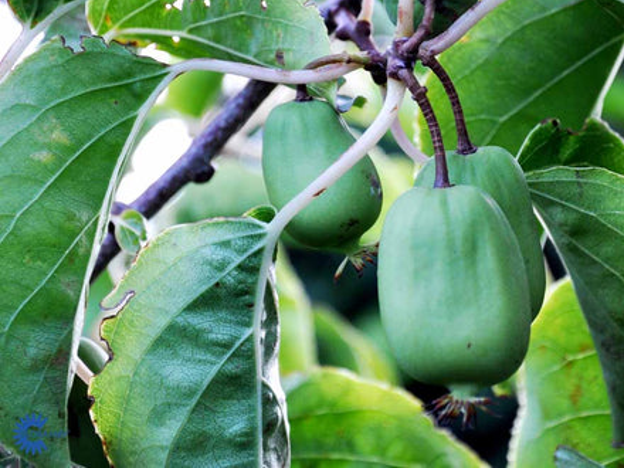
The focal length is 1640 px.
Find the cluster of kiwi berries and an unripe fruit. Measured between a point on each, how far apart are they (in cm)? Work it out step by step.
Cluster of kiwi berries: at (446, 210), depth: about 21.5 cm
Unripe fruit: at (453, 287), depth: about 21.0 cm
Difference in the image plane: about 0.9 cm
Depth difference = 21.5 - 21.0 = 0.5 cm
Total distance = sqrt(difference in the image plane^2 + depth difference^2) = sqrt(0.9^2 + 0.5^2) = 1.0 cm
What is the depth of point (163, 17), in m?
0.272
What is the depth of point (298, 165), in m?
0.242
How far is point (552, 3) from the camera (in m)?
0.299
